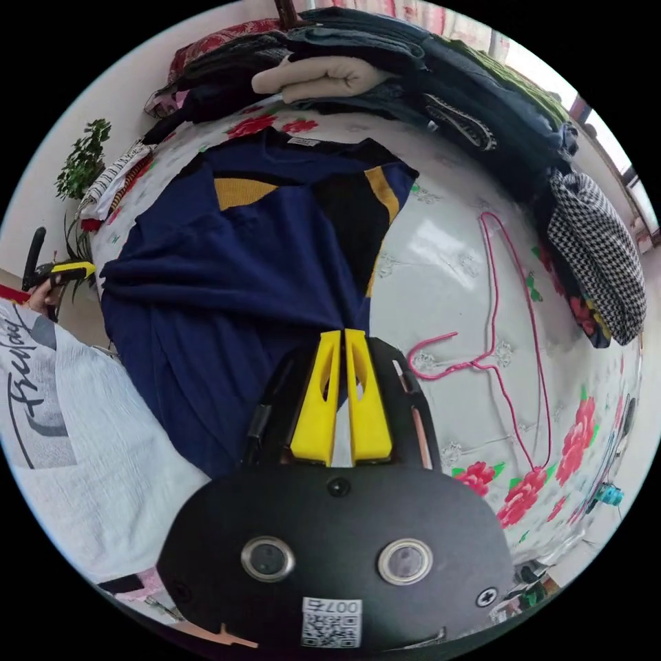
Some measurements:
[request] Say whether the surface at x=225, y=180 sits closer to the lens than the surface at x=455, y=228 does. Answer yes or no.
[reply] no
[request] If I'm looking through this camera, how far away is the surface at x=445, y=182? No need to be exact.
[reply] 22 cm
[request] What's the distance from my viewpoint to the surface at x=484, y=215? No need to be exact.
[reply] 21 cm
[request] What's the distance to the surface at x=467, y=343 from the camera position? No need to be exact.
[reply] 19 cm
